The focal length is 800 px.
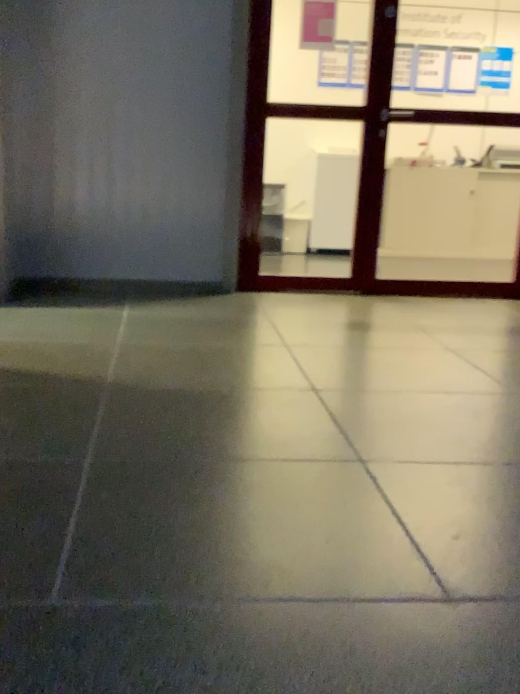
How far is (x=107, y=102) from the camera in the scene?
4.42 metres

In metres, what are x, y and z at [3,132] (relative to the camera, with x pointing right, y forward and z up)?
(-1.39, 4.26, 1.16)

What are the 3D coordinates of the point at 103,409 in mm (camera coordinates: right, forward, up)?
(-480, 2447, -192)

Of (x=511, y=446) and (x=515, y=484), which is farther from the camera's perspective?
(x=511, y=446)

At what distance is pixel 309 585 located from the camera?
1.51 metres

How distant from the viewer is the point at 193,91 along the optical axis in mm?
4450

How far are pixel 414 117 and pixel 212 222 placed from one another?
4.40ft

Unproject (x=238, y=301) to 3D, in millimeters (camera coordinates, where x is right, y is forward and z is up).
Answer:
(-120, 4483, 257)

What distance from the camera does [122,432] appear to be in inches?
89.0

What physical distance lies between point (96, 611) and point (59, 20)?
3.76m

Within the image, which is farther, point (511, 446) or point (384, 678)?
point (511, 446)

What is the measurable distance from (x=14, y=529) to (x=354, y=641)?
74cm

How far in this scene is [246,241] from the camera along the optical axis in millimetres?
4674

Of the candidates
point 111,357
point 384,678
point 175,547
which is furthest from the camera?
point 111,357

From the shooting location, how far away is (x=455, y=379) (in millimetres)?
3014

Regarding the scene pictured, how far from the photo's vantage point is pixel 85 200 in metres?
4.52

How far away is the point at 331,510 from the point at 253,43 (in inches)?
128

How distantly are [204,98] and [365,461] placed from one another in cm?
293

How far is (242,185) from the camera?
4549 millimetres

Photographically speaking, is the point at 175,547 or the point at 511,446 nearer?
the point at 175,547

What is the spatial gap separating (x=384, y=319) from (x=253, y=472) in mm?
2248

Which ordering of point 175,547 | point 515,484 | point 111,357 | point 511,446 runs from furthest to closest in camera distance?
point 111,357, point 511,446, point 515,484, point 175,547

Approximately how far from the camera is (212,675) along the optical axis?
1.23 metres
